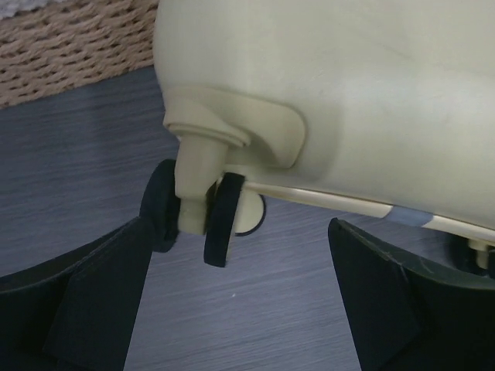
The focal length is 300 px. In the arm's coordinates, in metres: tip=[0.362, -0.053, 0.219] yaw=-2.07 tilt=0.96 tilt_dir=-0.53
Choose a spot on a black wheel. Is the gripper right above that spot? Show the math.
Black wheel: at (222, 214)
Going straight down, the gripper lands at: (241, 224)
Offset right in the picture ≈ -0.008 m
Offset up in the picture ≈ 0.005 m
Picture right, in the arm's axes = (cos(yaw), sin(yaw)) = (cos(-2.07), sin(-2.07)) = (-0.479, -0.878)
Picture up, in the arm's axes = (-sin(yaw), cos(yaw)) = (0.878, -0.479)
Move = offset right × picture right + offset up × picture up = -0.008 × (-0.479, -0.878) + 0.005 × (0.878, -0.479) = (0.008, 0.005) m
Goal = tip + move = (0.362, -0.053) + (0.008, 0.005) = (0.370, -0.048) m
Length of the move = √(0.008² + 0.005²) = 0.009 m
Lined up (within 0.02 m)? 0.009 < 0.02, so yes
